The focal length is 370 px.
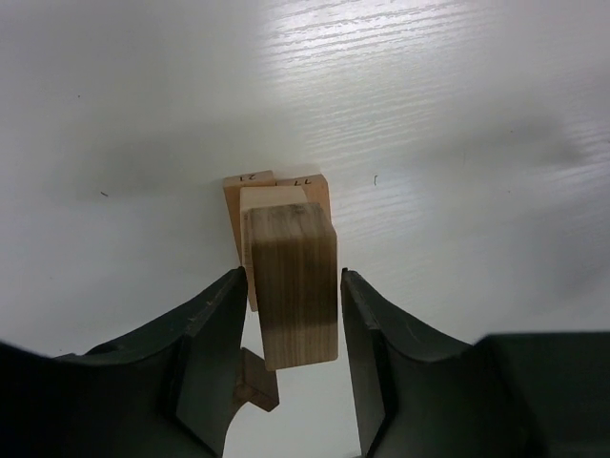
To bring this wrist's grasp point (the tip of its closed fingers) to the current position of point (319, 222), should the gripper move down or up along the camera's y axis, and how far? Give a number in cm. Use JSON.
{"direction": "up", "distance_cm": 2.1}

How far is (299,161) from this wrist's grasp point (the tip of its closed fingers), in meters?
0.066

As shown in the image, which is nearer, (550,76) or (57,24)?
(57,24)

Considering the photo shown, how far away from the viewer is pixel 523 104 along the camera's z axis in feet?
0.637

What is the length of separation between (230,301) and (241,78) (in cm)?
10.3

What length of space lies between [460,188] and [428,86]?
0.201 feet

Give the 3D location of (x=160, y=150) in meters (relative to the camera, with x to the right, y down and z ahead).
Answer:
(-0.070, -0.037, 0.175)

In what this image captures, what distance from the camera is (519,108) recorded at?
0.640ft

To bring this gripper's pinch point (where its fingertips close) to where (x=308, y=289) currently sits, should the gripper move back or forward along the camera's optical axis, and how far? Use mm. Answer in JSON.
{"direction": "back", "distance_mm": 23}

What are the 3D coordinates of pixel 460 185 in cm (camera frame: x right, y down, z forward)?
(8.6, -2.5, 21.0)

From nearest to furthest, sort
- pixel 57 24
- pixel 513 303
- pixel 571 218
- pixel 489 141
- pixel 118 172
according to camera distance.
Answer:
pixel 57 24 → pixel 118 172 → pixel 489 141 → pixel 571 218 → pixel 513 303

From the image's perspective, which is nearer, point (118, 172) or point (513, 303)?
point (118, 172)

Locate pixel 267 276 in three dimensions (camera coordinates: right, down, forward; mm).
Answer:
(-13, 15, 122)

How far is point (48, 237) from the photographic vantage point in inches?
7.26

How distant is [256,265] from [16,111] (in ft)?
0.429

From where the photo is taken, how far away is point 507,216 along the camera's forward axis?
0.735ft

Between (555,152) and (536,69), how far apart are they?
5.0 cm

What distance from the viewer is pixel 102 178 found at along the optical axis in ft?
0.579

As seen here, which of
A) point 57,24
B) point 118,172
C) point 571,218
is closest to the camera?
point 57,24

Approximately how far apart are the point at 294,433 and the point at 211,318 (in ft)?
0.748

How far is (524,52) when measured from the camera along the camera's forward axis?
182 mm

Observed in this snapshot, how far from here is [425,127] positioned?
0.627 feet

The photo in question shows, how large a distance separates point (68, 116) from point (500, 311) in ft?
0.919

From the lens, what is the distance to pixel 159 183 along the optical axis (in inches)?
7.16

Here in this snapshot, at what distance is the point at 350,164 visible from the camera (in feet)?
0.635

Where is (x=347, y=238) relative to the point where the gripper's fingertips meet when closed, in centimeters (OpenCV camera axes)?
(2.9, -1.4, 6.4)
